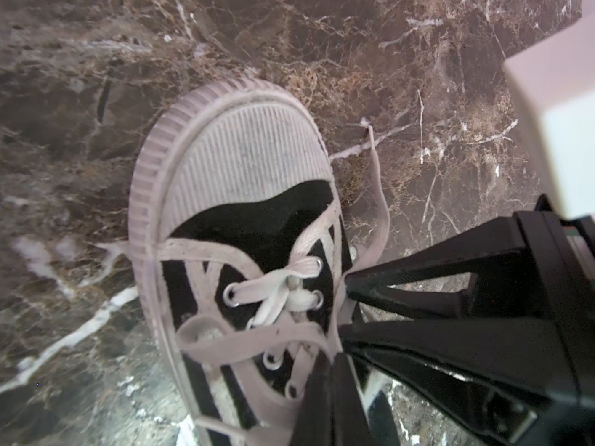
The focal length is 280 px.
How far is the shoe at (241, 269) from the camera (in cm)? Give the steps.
Physical size ≈ 9.0 cm
Endpoints: (139, 290), (348, 249)
Size in pixels = √((348 - 139)² + (290 - 249)²) = 213 px
Distance from the camera = focal length × physical size / size in pixels = 280 × 9.0 / 213 = 11.8 cm
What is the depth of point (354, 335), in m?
0.121
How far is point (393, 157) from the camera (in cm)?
21.5
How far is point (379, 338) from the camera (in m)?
0.113
